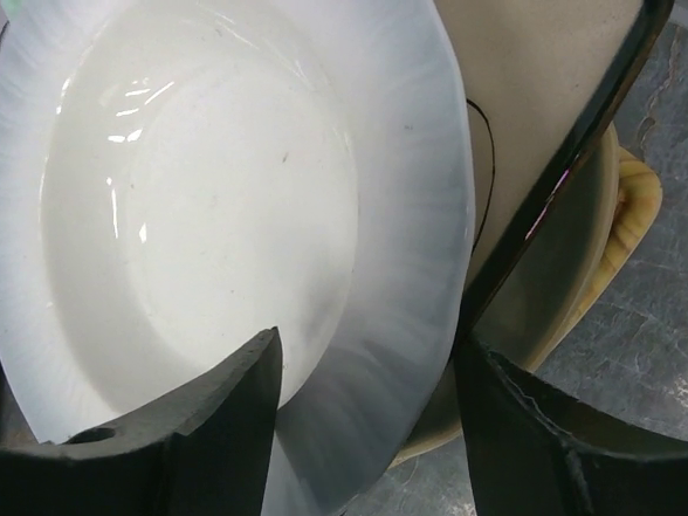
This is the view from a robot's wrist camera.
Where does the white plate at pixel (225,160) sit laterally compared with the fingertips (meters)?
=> left: 0.049
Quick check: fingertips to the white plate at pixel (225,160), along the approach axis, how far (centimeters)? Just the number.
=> 5.9
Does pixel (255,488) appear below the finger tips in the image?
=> yes
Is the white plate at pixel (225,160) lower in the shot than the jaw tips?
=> no
